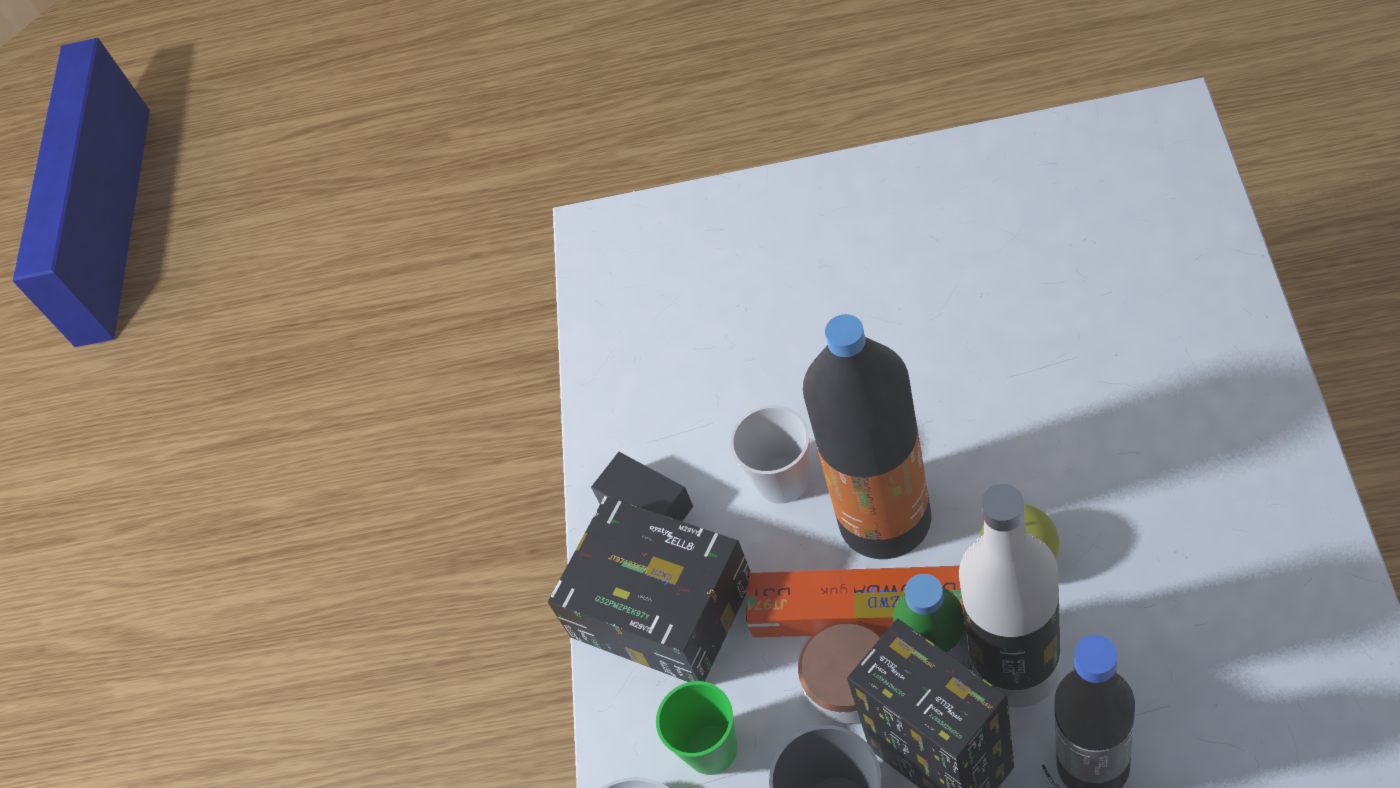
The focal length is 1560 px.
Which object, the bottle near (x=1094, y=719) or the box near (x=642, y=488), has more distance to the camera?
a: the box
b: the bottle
a
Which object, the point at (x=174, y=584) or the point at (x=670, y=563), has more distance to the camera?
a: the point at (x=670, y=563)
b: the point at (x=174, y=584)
b
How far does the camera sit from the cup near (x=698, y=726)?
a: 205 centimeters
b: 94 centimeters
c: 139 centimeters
c
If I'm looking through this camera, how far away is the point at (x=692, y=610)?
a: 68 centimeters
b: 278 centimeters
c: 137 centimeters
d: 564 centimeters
c
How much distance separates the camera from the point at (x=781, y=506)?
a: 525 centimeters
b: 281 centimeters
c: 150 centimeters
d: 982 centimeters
c
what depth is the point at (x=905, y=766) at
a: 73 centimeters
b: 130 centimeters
b
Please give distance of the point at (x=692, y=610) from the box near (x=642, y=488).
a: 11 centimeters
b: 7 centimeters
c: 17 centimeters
c
